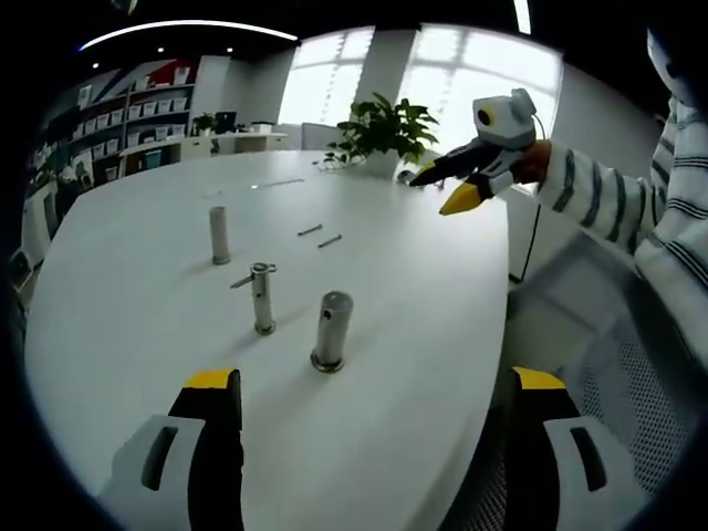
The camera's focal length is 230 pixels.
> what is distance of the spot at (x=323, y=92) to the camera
2786mm
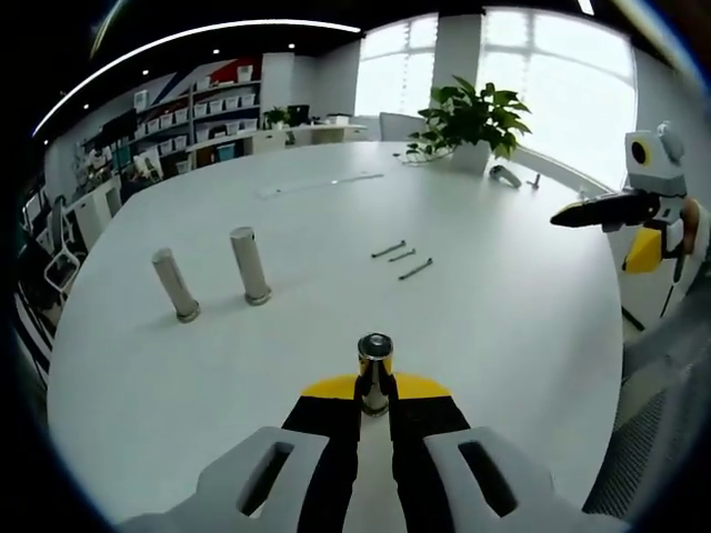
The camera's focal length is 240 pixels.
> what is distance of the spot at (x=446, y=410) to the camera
71mm
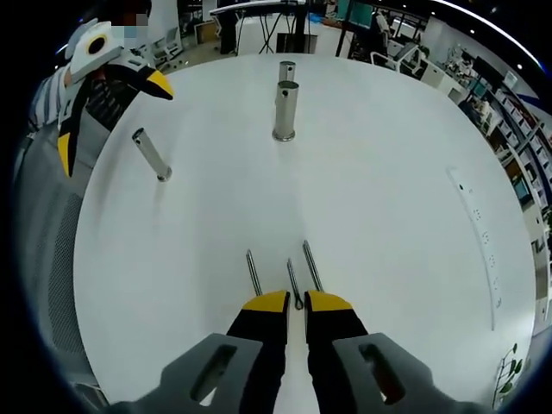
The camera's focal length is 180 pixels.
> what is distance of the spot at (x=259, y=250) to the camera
136mm
